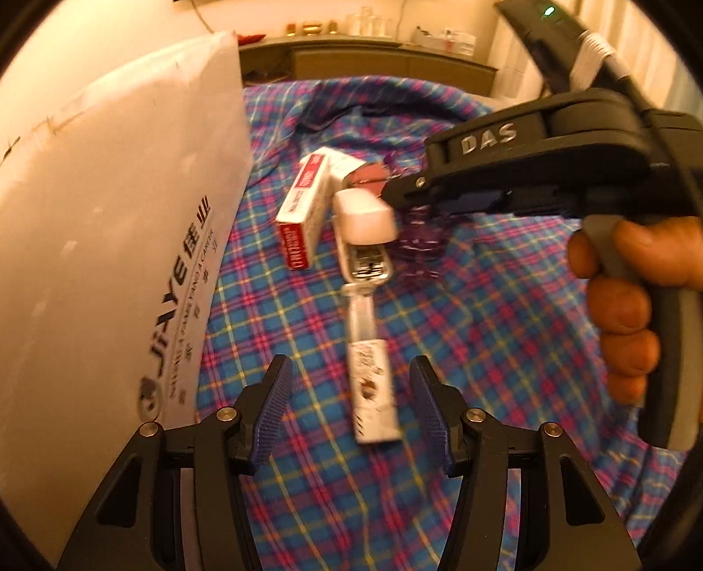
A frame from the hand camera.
(1) The point at 490,305 or the point at 261,366: which one is farther away from the camera?
Solution: the point at 490,305
(2) Are the camera and the point at 511,456 separated by more than 0.025 m?
Solution: yes
(3) What's the depth to the point at 358,321?
Solution: 0.140 m
(4) What is the distance between the camera and the point at 318,363?
Solution: 0.131 m
(5) how far between the point at 358,321 and the point at 511,456
Solution: 0.097 m
(6) Find the distance between the point at 261,366 and the point at 485,328.
Solution: 0.125 m
(7) Please estimate how far the point at 490,305 lies from the point at 456,464.
Solution: 0.113 m
